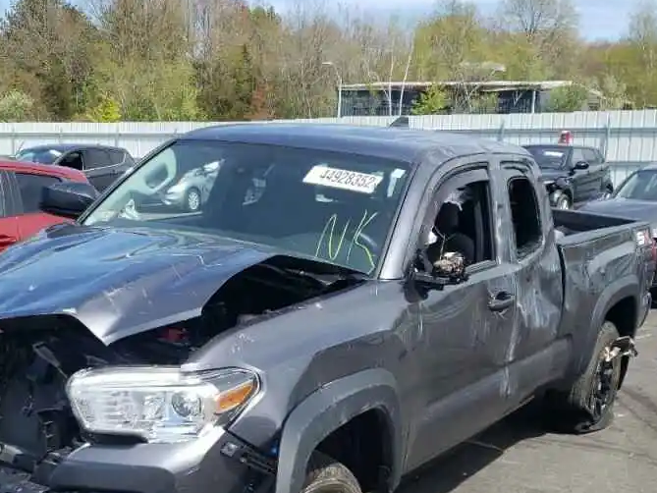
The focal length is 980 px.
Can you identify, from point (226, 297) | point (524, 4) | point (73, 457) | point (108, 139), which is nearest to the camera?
point (73, 457)

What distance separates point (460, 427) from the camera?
4.75 m

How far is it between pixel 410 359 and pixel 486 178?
4.83 feet

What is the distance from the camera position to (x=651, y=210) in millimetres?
12155

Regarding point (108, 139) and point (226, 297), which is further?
point (108, 139)

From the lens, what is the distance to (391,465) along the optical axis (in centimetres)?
398

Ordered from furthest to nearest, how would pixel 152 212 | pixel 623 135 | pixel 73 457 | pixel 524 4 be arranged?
pixel 524 4, pixel 623 135, pixel 152 212, pixel 73 457

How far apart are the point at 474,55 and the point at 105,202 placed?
62529 millimetres

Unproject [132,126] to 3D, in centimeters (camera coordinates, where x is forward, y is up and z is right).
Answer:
(3200, 394, -642)

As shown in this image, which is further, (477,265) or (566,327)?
(566,327)

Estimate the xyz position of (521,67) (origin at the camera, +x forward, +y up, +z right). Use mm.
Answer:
(67027, 11563, 12446)

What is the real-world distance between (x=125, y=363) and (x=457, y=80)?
56367 mm

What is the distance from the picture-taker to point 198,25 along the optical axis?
2440 inches

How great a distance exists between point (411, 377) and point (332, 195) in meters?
0.96

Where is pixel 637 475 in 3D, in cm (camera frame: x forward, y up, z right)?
(609, -140, 187)

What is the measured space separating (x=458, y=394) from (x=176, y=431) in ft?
6.32

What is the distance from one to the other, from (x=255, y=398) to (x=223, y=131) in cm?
235

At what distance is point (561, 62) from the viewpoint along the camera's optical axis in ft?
232

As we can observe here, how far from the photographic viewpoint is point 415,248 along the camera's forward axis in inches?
173

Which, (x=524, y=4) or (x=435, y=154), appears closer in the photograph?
(x=435, y=154)

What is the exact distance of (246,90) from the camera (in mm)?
58146

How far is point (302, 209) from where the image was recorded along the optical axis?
4.58 m

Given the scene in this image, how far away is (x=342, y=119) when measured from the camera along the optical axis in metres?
39.0
